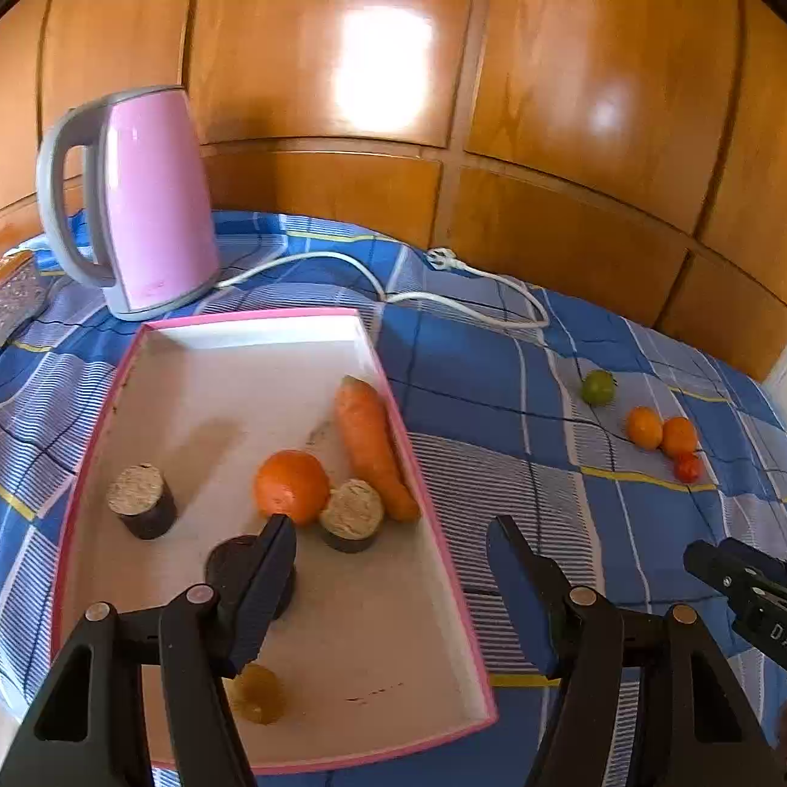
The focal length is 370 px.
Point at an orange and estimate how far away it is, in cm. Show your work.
Pixel: (290, 485)
Edges: (256, 474), (328, 498)
Size in pixels = √((328 − 256)² + (498 − 474)²) = 76 px
Actual size ≈ 3.7 cm
Depth = focal length × actual size / size in pixels = 370 × 3.7 / 76 = 18.0 cm
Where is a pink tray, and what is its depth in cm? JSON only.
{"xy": [374, 654], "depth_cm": 14.5}
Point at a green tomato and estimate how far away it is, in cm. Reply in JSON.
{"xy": [599, 384], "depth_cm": 29.4}
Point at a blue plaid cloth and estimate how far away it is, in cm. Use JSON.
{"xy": [505, 435], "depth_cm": 26.4}
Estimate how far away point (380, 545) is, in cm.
18.6
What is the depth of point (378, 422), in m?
0.22
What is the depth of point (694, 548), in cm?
14.2
